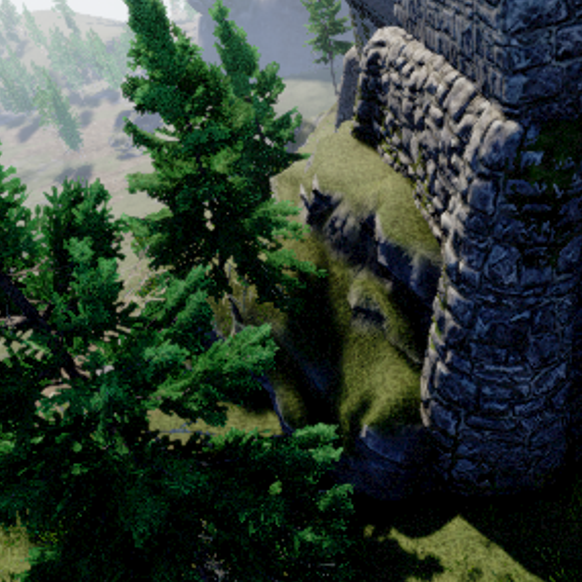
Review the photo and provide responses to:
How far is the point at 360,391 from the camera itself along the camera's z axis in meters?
16.1

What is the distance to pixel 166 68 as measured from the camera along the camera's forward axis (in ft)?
49.6

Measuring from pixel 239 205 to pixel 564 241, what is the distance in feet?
26.9

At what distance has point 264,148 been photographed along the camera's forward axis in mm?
34364

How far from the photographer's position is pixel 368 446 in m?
15.0

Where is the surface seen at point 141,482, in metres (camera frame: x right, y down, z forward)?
(-1.71, 2.28, 7.84)

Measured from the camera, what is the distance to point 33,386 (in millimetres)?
8387

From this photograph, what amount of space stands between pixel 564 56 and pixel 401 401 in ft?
26.5

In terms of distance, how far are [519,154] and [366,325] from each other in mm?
6826

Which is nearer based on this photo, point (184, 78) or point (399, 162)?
point (184, 78)

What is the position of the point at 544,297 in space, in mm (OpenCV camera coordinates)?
(4944, 128, 12194)

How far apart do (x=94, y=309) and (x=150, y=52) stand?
935 cm

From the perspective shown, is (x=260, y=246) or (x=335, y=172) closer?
(x=260, y=246)

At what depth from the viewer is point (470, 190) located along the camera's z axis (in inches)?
488

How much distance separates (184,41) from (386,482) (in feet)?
35.8

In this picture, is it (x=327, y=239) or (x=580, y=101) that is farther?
(x=327, y=239)

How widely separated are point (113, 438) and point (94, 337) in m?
1.54

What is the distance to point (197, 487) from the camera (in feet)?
24.6

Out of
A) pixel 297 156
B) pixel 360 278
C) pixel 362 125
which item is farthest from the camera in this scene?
pixel 297 156

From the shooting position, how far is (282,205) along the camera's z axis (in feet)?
53.3

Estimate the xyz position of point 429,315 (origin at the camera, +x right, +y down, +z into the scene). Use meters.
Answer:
(3.48, 0.63, 15.82)

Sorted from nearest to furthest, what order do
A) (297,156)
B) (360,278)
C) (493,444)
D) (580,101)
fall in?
(580,101) < (493,444) < (360,278) < (297,156)

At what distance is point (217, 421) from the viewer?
8.80 metres
